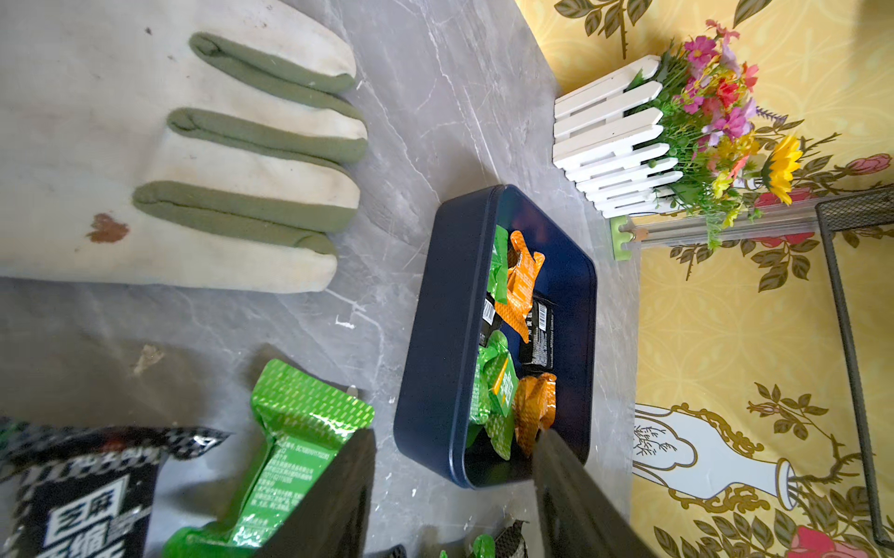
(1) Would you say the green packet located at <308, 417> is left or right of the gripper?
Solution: Left
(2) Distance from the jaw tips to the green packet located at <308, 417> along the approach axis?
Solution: 0.053 m
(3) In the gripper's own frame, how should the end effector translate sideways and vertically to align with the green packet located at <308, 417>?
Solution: 0.075 m left, 0.053 m down
